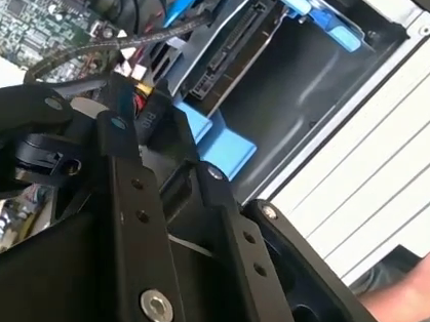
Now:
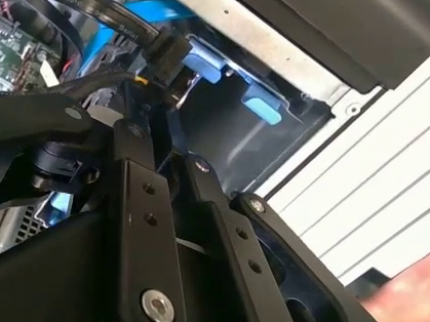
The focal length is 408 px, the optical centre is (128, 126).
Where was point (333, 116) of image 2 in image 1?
[407, 37]
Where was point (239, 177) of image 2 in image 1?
[316, 110]
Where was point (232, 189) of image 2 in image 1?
[309, 121]
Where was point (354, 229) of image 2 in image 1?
[393, 196]
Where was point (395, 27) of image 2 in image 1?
out of view
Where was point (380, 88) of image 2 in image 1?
out of view
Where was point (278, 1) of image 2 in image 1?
out of view
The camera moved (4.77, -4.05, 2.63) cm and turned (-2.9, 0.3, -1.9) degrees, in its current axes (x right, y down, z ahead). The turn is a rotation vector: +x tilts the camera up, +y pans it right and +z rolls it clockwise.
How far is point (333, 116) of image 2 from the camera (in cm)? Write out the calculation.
In image 1: (407, 37)
Lens distortion: small
Without the rotation = (407, 37) rotated by (2.9, -0.3, 1.9) degrees = (410, 25)
Parallax in y = 25 - 116 = -91 px
Pixels from centre = 25 - 126 = -101 px
Depth = (focal length * move down - pixels from centre * move ahead) / parallax = (408 * (-4.05) - (-101) * 2.63) / (-91) = (-1652.4 - (-265.63)) / (-91) = -1386.77 / (-91) = 15.2 cm
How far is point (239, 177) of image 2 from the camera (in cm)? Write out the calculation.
In image 1: (316, 110)
Lens distortion: small
Without the rotation = (316, 110) rotated by (2.9, -0.3, 1.9) degrees = (315, 96)
Parallax in y = 96 - 177 = -81 px
Pixels from centre = 96 - 126 = -30 px
Depth = (focal length * move down - pixels from centre * move ahead) / parallax = (408 * (-4.05) - (-30) * 2.63) / (-81) = (-1652.4 - (-78.9)) / (-81) = -1573.5 / (-81) = 19.4 cm
